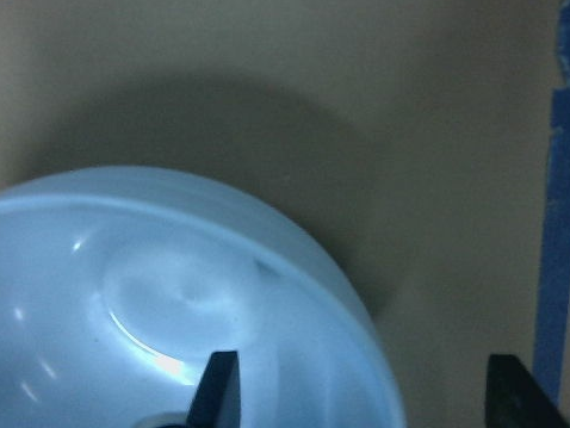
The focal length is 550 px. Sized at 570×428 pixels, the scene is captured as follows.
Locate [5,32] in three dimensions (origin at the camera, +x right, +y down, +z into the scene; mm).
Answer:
(-76, -50, 152)

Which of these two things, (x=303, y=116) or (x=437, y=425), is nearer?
(x=303, y=116)

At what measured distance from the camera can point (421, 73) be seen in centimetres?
14.5

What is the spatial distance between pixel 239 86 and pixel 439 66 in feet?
0.177

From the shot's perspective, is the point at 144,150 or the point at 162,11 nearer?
the point at 162,11

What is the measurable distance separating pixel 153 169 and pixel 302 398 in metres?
0.086

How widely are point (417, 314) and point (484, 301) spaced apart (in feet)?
0.072

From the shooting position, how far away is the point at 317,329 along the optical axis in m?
0.168

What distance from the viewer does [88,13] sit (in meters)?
0.147

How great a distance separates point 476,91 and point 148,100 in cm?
9.0

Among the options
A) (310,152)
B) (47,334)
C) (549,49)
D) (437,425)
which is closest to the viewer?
(549,49)

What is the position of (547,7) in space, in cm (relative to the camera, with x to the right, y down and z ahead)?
(6.5, -5.1, 13.3)

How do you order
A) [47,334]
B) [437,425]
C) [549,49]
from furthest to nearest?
[437,425] > [47,334] > [549,49]

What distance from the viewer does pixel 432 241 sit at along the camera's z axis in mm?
170

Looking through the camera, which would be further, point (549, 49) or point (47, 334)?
point (47, 334)

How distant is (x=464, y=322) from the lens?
7.26 inches

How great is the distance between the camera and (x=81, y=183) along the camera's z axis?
0.456ft

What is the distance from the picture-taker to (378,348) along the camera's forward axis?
143mm

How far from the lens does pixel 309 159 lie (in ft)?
0.528

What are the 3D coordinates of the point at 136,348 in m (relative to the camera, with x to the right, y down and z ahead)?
(-0.051, 0.046, 0.192)

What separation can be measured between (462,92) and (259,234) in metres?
0.066

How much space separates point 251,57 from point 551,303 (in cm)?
12.2

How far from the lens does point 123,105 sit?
0.522ft
